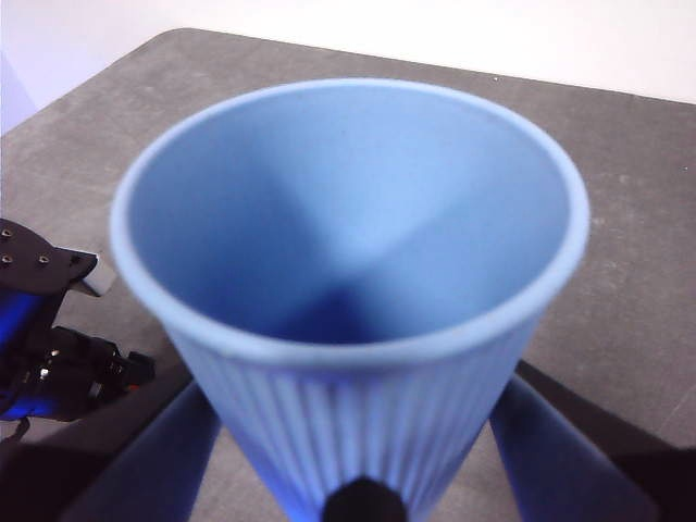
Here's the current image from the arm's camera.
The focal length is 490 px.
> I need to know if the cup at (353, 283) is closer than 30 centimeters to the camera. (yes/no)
yes
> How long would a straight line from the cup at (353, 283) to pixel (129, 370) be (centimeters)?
about 32.2 centimeters
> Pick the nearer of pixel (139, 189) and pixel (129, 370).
pixel (139, 189)
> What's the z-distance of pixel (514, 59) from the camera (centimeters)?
about 71.1 centimeters
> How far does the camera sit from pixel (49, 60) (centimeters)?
about 118.1 centimeters
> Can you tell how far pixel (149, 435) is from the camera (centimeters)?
about 7.8 centimeters
